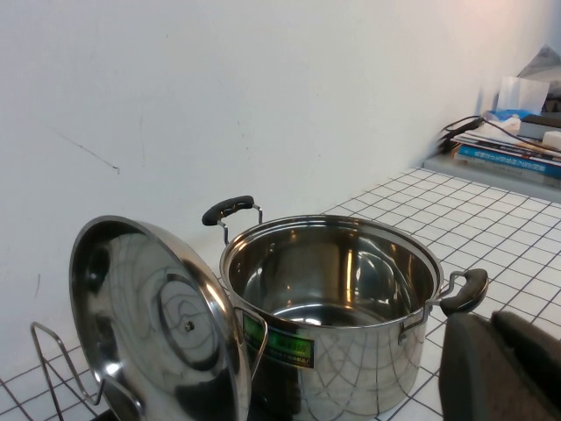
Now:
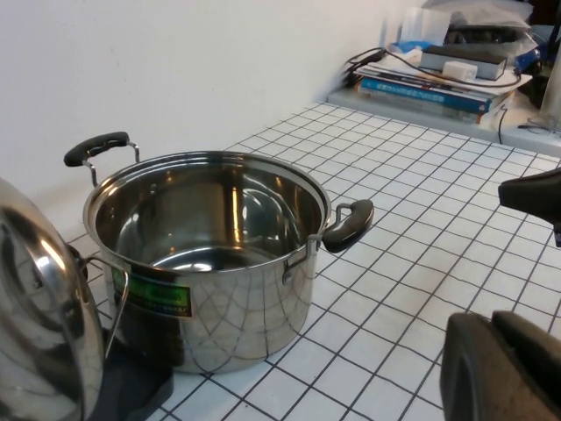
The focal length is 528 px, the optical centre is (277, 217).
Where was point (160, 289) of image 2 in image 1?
[286, 340]
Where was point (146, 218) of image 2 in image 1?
[269, 273]
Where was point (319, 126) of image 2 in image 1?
[417, 191]
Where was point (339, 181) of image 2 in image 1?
[440, 247]
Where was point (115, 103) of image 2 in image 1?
[237, 168]
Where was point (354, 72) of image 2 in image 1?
[451, 139]
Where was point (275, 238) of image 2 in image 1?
[385, 301]
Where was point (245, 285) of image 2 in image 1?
[361, 343]
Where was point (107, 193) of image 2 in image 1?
[238, 248]
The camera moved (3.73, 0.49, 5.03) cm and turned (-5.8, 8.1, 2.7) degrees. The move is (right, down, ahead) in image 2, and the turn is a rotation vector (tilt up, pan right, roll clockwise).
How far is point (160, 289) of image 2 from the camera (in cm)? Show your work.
In image 1: (286, 340)
Lens distortion: small
With the camera's turn undone = (286, 340) rotated by (5.8, -8.1, -2.7) degrees = (216, 287)
Parallax in x = 216 - 160 = 56 px
Pixels from centre = 216 - 277 = -61 px
Depth = (focal length · move right - pixels from centre · move ahead) / parallax = (528 · 3.73 - (-61) · 5.03) / 56 = (1969.44 - (-306.83)) / 56 = 2276.27 / 56 = 40.6 cm
